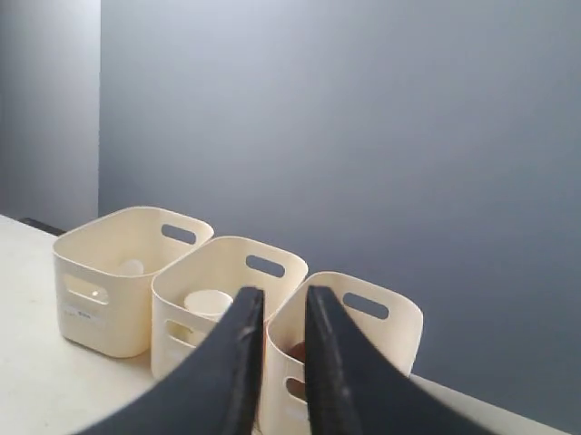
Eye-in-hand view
1. Say whether the surface at (214, 117) sits closer to the lens than the surface at (74, 100) does.
yes
2. Depth estimate for the surface at (252, 97), please. (in centimeters) Answer in a sentence.
Along the camera's viewing axis, the surface at (252, 97) is 107.3 cm out.
3. What's the difference between how far the surface at (486, 81) is and how far the surface at (83, 341) is from the camera in centimeters? Answer in a sentence.
The depth of the surface at (486, 81) exceeds that of the surface at (83, 341) by 21.5 cm.
4. Work out whether the surface at (168, 288) or the surface at (24, 80) is the more distant one. Answer in a sentence.
Comparing how far the surface at (168, 288) and the surface at (24, 80) are from the camera, the farther is the surface at (24, 80).
5. Estimate, in the real 3D scene, the distance from the surface at (24, 80) to the surface at (83, 341). (in centimeters) Answer in a sentence.
The distance separating the surface at (24, 80) and the surface at (83, 341) is roughly 109.9 cm.
6. In the actual world, the surface at (168, 288) is how far from the surface at (214, 117) in centimeters? Answer in a sentence.
From the surface at (168, 288) to the surface at (214, 117) it is 58.0 cm.
7. Quick check: how far is the surface at (252, 97) from the surface at (486, 81) in centimeters? Answer in a sentence.
Between the surface at (252, 97) and the surface at (486, 81), the distance is 51.0 cm.
